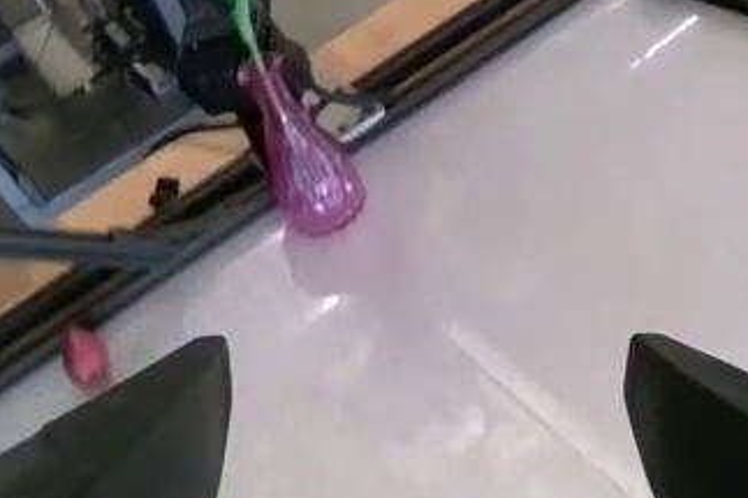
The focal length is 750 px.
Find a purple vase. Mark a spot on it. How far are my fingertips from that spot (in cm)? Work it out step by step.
Where the fingertips would meet: pixel (438, 366), depth: about 10.9 cm
Purple vase: pixel (318, 191), depth: about 59.5 cm
Ahead = object depth - fingertip depth = 59.5 - 10.9 = 48.6 cm
Right of the fingertips: about -4.8 cm
Down from the fingertips: about -5.7 cm
Total distance = sqrt(ahead^2 + right^2 + down^2) = sqrt(48.6^2 + (-4.8)^2 + (-5.7)^2) = 49.2 cm
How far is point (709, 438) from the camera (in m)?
0.089
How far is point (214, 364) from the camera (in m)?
0.092
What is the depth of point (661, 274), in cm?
48.0
